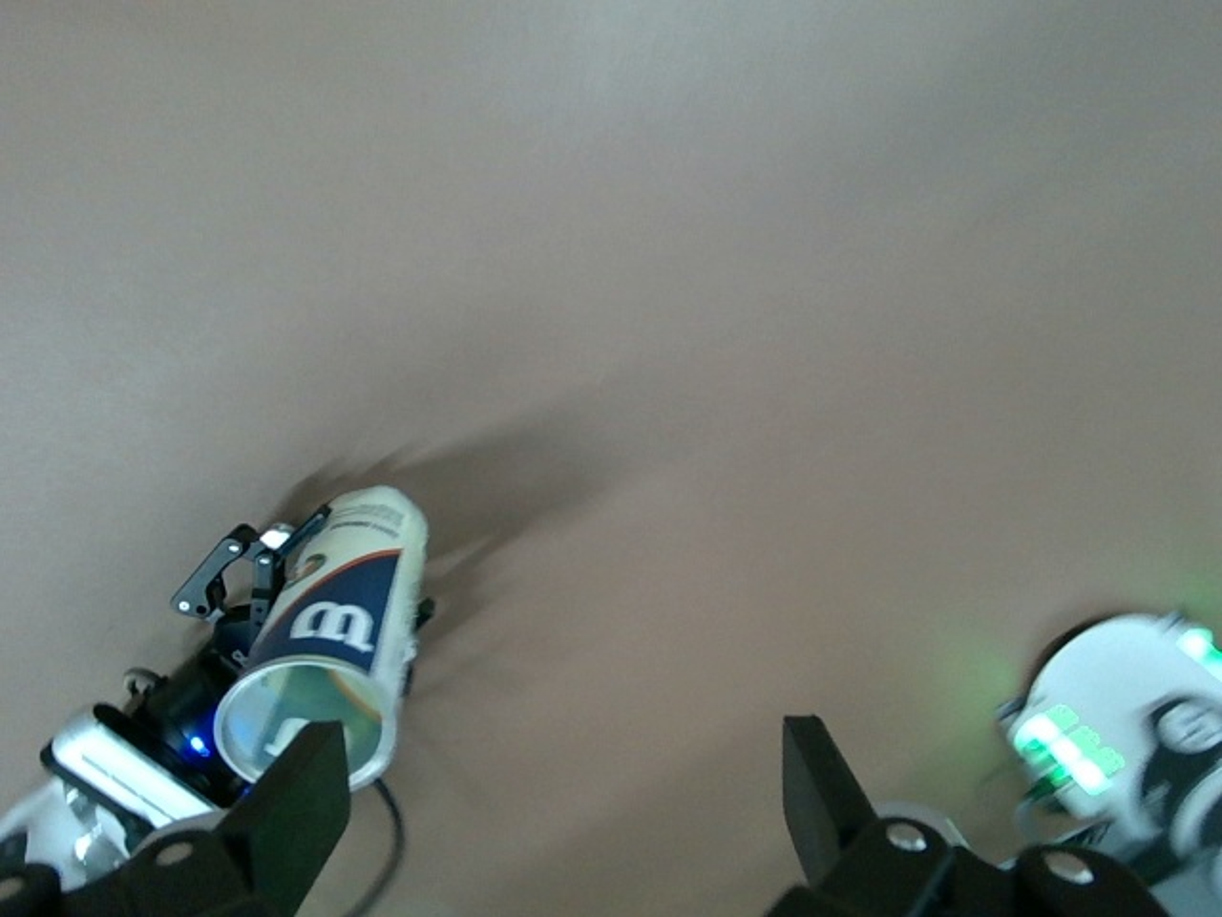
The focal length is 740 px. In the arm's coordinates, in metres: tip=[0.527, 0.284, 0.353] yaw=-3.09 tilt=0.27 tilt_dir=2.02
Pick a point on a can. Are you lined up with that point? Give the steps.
Can: at (333, 650)
Spot straight below the gripper: (535, 363)
Offset right in the picture ≈ -0.098 m
Offset up in the picture ≈ -0.081 m
Picture right, in the arm's axes = (cos(yaw), sin(yaw)) = (cos(-3.09), sin(-3.09)) = (-0.999, -0.052)
Picture up, in the arm's axes = (-sin(yaw), cos(yaw)) = (0.052, -0.999)
Move = offset right × picture right + offset up × picture up = -0.098 × (-0.999, -0.052) + (-0.081) × (0.052, -0.999) = (0.094, 0.086) m
Goal = tip + move = (0.527, 0.284) + (0.094, 0.086) = (0.621, 0.370) m
Length of the move = √(0.094² + 0.086²) = 0.127 m
Lined up (within 0.02 m)? 0.127 ≥ 0.02, so no
